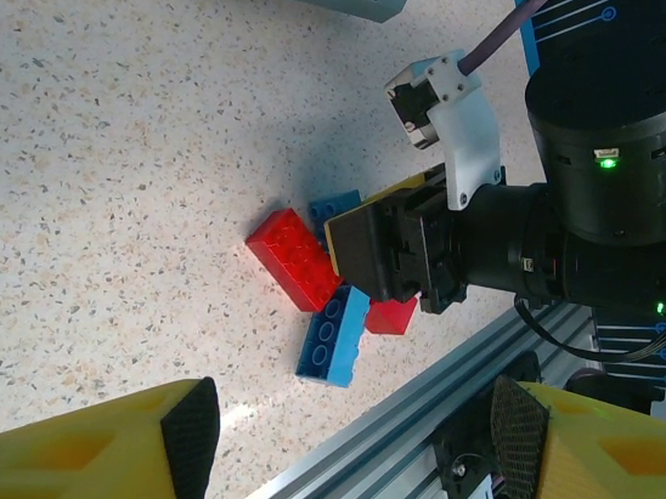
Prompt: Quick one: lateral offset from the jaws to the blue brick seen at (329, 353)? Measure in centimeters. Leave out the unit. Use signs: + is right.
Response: -1.7

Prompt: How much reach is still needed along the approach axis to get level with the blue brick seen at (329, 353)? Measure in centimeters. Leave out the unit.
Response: 16.5

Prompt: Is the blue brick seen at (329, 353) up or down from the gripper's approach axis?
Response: down

